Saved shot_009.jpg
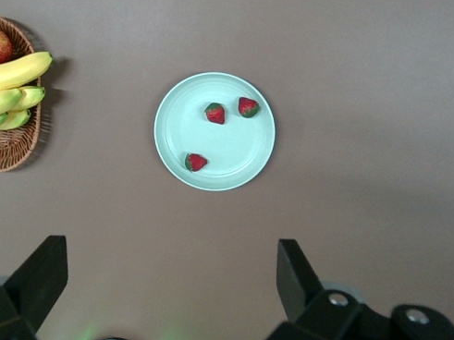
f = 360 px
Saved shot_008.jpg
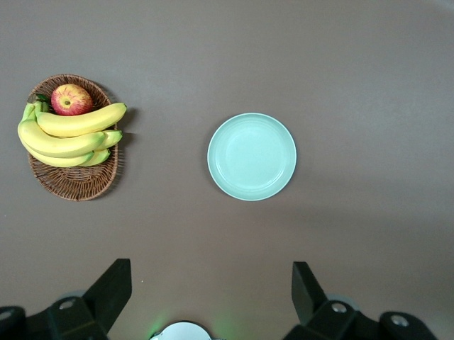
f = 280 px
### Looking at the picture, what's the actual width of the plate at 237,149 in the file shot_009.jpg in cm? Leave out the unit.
20.2

